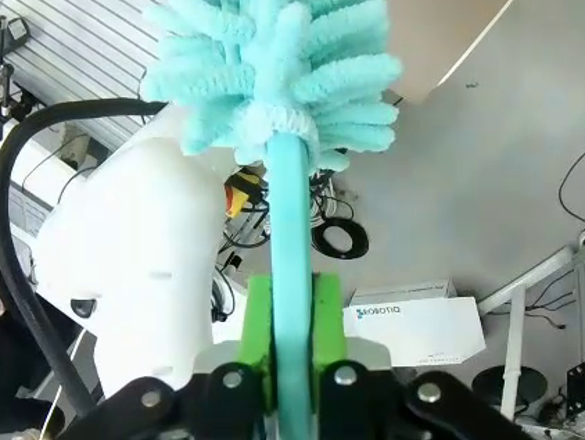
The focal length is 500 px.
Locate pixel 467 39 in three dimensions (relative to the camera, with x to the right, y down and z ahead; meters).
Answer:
(0.162, -0.163, 0.417)

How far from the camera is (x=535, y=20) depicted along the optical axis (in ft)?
3.69

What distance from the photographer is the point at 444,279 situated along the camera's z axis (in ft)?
6.03

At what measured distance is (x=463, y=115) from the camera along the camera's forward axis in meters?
1.39

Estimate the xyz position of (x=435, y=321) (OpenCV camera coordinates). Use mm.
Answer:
(546, 389, 1828)

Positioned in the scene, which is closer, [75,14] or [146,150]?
[146,150]

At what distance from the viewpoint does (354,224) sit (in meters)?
1.80

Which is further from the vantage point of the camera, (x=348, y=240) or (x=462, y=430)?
(x=348, y=240)

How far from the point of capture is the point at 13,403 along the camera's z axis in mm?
1542

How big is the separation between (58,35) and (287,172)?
0.83 meters

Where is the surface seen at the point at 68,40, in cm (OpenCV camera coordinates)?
(-39.0, -30.7, 76.8)

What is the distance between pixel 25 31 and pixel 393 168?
1179 mm

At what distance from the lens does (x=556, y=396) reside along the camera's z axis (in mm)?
2020

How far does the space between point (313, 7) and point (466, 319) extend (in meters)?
1.83

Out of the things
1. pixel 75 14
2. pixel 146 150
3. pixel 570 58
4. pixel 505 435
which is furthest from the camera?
pixel 570 58

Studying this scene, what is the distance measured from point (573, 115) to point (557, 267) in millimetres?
557

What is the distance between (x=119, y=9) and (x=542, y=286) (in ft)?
5.36

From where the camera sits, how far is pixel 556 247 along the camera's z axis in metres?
1.56

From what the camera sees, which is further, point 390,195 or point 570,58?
point 390,195

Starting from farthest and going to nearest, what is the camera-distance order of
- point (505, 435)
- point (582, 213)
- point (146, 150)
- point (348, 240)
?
point (348, 240), point (582, 213), point (146, 150), point (505, 435)

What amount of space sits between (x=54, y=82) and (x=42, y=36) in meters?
0.09

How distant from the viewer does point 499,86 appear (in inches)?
50.80

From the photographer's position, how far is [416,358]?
1.98 meters
